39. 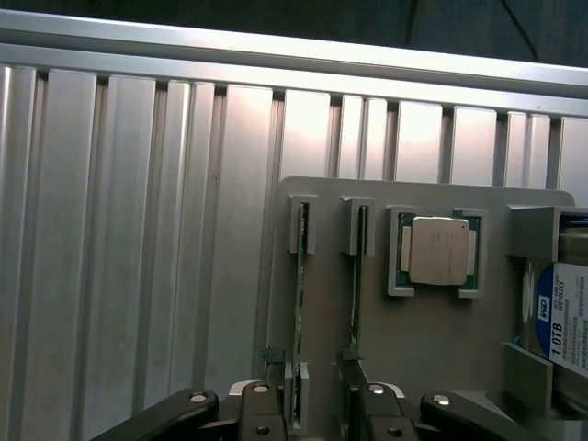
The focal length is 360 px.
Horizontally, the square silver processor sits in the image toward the right.
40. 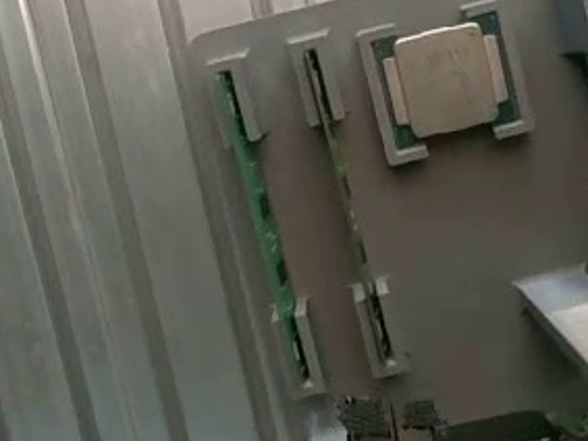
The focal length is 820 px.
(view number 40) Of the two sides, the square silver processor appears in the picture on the right.
